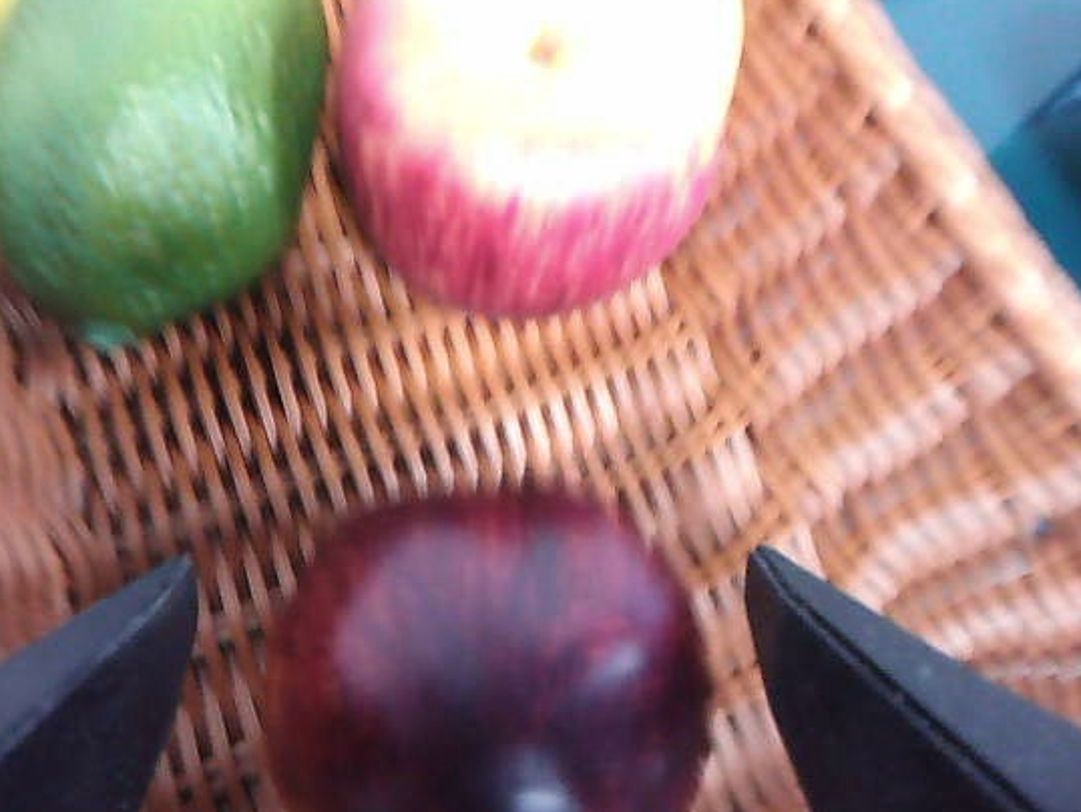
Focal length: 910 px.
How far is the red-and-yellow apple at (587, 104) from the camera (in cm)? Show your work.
Actual size ≈ 6.4 cm
Edge pixels: (338, 51), (723, 133)
Size in the image = √((723 − 338)² + (133 − 51)²) = 394 px
Distance from the camera = focal length × actual size / size in the image = 910 × 6.4 / 394 = 14.8 cm
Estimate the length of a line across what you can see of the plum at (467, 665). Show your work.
Actual size ≈ 5.9 cm
Edge pixels: (268, 665), (706, 665)
Size in the image = 706 − 268 = 438 px
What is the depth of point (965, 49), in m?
0.250
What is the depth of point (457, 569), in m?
0.114
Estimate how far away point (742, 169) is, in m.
0.186
